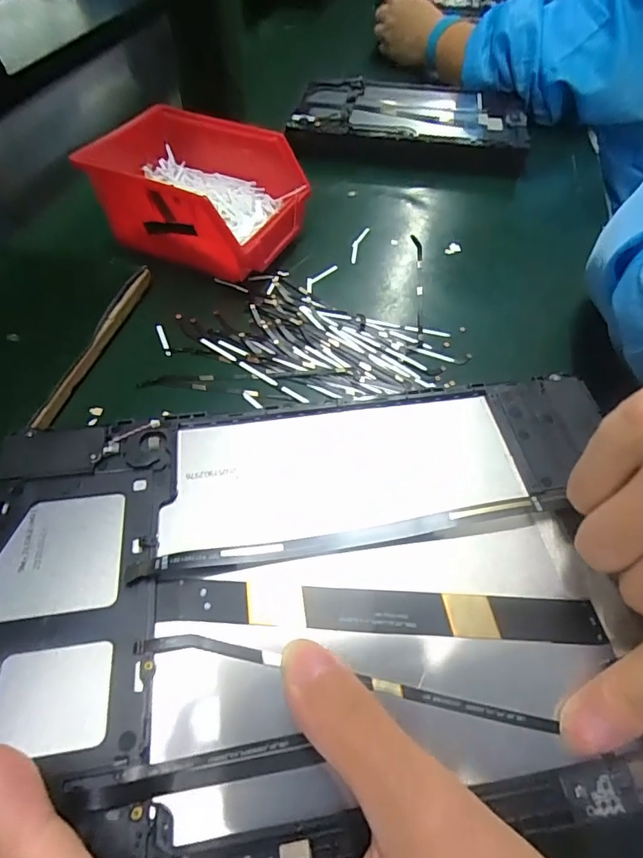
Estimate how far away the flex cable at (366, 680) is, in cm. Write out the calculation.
Edge pixels: (138, 664), (554, 720)
Actual size ~ 12.7 cm
Apparent size = sqrt((554 - 138)**2 + (720 - 664)**2) = 420 px
Focal length ~ 490 px
Distance from the camera = focal length * actual size / apparent size = 490 * 12.7 / 420 = 14.8 cm
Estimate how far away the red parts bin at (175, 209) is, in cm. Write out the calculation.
Edge pixels: (69, 158), (303, 217)
Actual size ~ 19.2 cm
Apparent size = sqrt((303 - 69)**2 + (217 - 158)**2) = 241 px
Distance from the camera = focal length * actual size / apparent size = 490 * 19.2 / 241 = 39.0 cm
